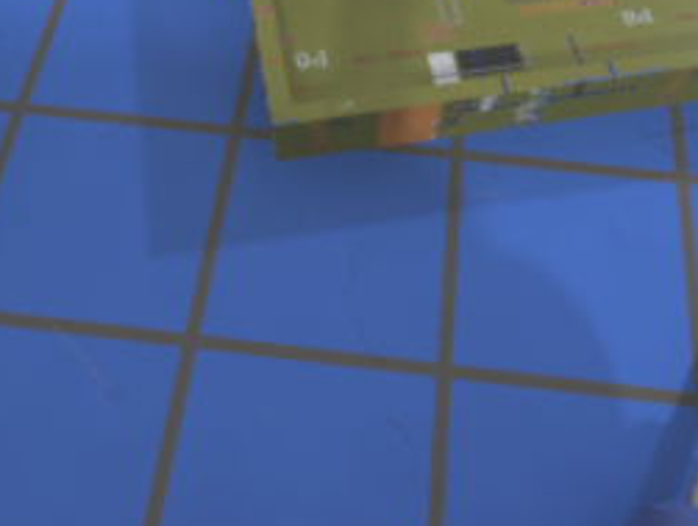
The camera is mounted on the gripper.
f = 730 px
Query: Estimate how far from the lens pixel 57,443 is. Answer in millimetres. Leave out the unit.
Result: 128
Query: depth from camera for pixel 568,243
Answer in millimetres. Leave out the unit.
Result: 147
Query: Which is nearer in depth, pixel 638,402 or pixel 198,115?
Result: pixel 638,402
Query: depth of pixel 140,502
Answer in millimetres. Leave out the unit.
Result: 124
